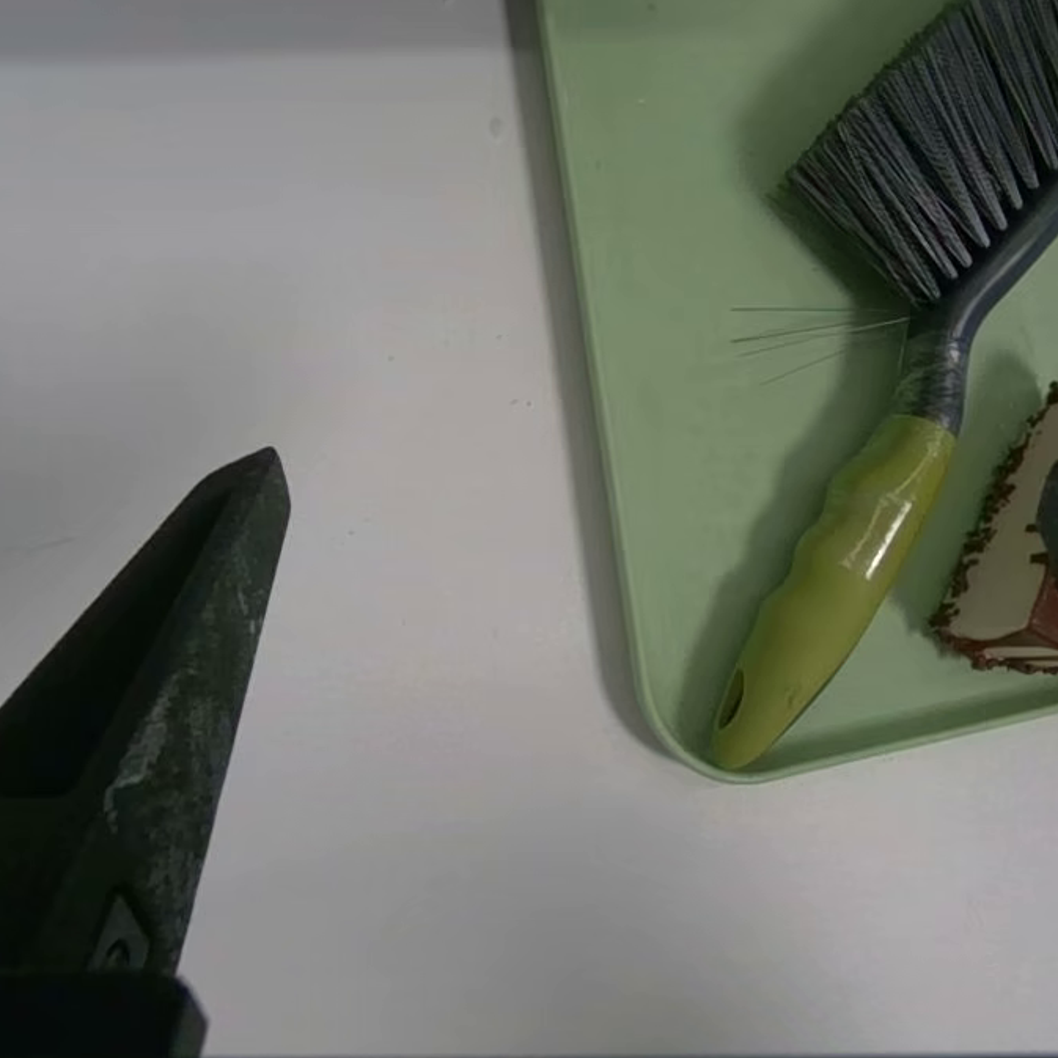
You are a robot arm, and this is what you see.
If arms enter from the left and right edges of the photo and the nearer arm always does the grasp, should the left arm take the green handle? no
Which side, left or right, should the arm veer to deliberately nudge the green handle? right
